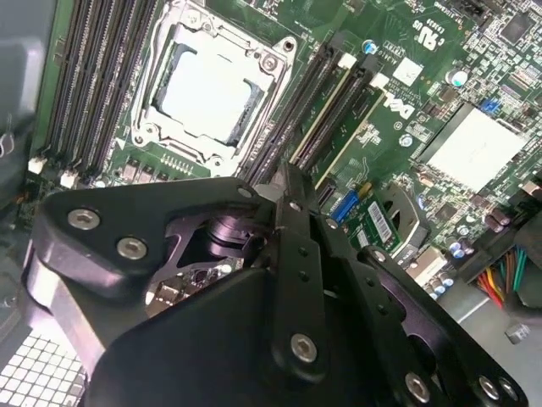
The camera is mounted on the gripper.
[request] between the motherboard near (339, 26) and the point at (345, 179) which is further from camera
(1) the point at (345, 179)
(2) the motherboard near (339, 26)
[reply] 1
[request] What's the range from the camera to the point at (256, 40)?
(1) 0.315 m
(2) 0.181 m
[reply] 2
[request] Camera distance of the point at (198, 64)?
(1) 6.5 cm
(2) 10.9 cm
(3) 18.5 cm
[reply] 3
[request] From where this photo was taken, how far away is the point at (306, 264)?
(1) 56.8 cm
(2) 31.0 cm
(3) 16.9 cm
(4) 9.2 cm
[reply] 4
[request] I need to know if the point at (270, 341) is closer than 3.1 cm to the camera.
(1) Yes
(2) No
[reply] 2
